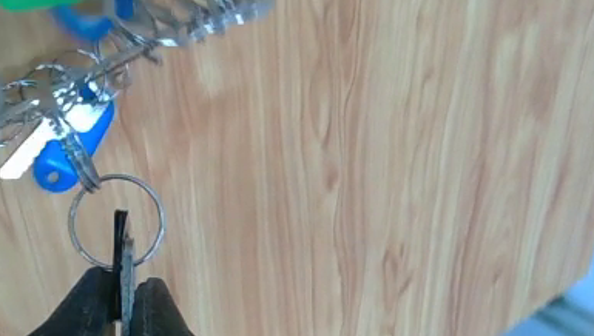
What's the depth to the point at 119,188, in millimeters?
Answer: 291
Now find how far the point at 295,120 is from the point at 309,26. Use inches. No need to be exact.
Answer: 2
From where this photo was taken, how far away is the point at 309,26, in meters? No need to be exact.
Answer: 0.33
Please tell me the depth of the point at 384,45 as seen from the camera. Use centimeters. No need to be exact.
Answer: 37
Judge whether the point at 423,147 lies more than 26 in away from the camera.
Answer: no
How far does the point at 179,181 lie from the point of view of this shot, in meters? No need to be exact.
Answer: 0.31
